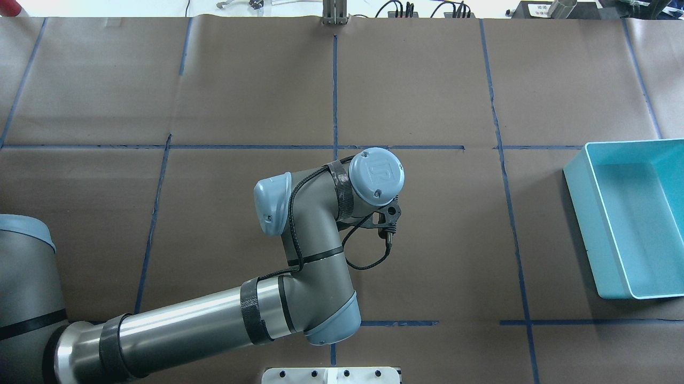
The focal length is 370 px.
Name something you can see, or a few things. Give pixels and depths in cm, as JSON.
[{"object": "aluminium frame post", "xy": [334, 12], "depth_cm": 99.1}, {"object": "red cylinder bottle", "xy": [8, 8], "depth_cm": 114.1}]
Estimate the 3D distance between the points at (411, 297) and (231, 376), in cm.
38.9
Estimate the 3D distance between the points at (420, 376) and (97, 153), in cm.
87.4
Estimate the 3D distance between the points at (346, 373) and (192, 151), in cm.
60.1
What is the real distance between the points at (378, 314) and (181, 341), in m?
0.42
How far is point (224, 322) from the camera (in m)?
0.45
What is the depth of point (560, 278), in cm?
79.3
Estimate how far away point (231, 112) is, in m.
0.93
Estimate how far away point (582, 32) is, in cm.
102.7
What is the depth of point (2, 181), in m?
0.85
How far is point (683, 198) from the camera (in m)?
0.83
